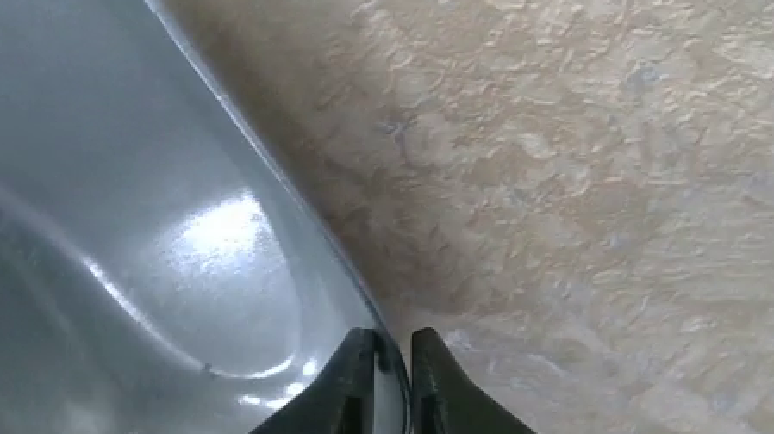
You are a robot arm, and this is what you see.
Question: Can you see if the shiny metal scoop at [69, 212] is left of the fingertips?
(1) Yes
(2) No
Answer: (1)

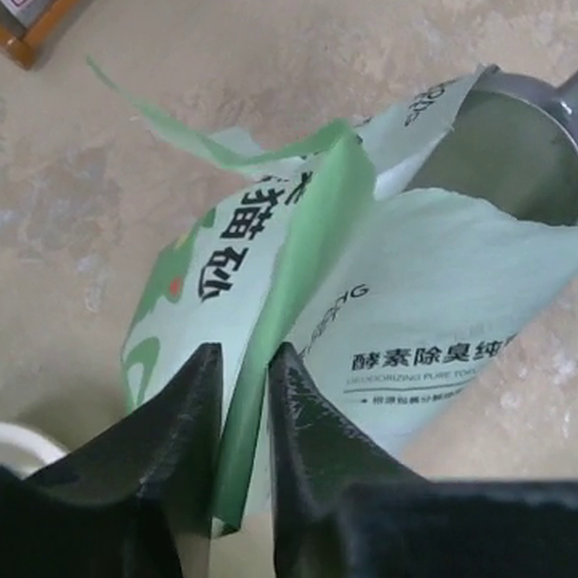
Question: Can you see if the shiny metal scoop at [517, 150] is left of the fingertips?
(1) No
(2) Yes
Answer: (1)

